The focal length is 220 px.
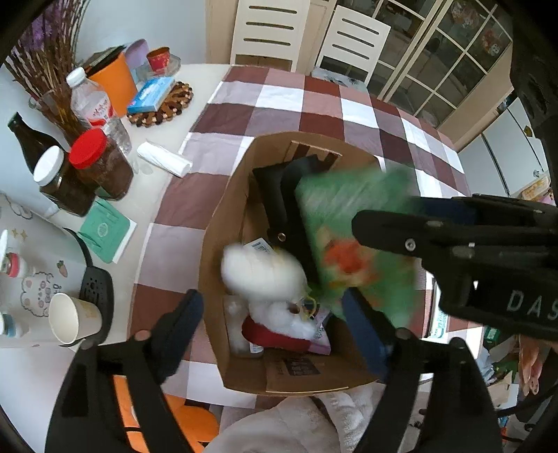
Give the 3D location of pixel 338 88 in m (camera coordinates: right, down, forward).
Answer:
(0.165, -0.373, 0.442)

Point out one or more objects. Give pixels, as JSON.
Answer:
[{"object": "open cardboard box", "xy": [241, 376]}, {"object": "white plush toy", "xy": [265, 275]}]

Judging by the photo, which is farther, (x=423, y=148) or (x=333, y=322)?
(x=423, y=148)

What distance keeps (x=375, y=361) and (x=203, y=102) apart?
1.509 feet

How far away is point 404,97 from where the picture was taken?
1158 mm

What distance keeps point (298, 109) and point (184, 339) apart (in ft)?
1.424

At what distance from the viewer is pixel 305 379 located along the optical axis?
133mm

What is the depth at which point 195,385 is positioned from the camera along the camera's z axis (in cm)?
21.3

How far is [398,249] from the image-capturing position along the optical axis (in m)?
0.094

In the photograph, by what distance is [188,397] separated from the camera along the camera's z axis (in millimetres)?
205

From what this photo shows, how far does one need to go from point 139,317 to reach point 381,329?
281 mm

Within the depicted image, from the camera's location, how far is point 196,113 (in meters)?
0.342

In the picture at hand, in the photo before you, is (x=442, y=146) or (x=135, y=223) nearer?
(x=135, y=223)

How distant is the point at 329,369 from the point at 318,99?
0.494 meters

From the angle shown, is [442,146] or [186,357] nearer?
[186,357]

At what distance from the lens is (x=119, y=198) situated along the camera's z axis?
26.1 cm

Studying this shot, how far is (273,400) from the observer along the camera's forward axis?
0.221 m

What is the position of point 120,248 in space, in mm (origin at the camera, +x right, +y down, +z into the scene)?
(-219, 22, 248)
